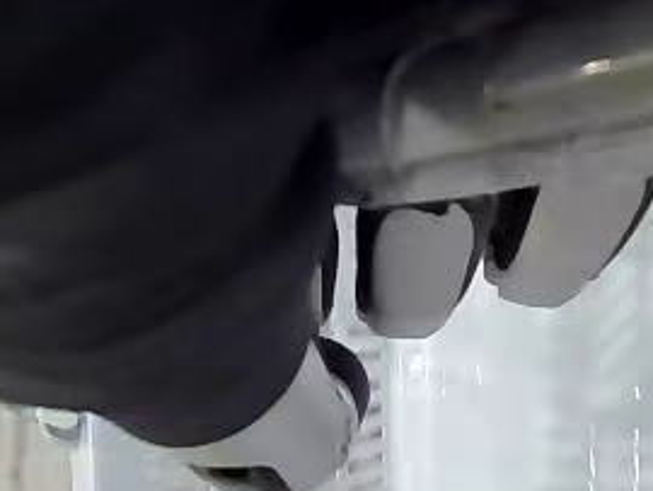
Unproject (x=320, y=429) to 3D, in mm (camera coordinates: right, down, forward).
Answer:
(-1, 24, 92)

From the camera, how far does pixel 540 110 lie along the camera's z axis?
64 mm

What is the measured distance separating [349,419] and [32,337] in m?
0.051

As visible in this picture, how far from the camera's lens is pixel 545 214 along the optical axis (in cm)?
8.9

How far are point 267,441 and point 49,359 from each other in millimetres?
33

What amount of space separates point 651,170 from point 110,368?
0.170 ft

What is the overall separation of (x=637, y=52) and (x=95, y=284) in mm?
45

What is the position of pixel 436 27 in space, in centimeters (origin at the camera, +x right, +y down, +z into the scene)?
(0.9, -1.8, 6.6)

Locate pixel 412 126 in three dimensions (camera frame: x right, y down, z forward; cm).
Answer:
(0.8, -1.1, 6.9)

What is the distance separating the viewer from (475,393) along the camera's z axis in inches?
14.56

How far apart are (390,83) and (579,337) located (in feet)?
0.981

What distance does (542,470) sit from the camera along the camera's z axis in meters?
0.353

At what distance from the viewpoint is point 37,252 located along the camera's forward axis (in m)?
0.053

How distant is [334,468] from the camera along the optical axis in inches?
3.86

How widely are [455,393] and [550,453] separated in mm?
53

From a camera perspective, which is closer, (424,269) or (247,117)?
(247,117)

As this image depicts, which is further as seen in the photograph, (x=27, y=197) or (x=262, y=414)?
(x=262, y=414)

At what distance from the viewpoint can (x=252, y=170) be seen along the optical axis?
0.199ft

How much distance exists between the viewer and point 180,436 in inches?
3.28

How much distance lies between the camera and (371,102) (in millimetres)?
69
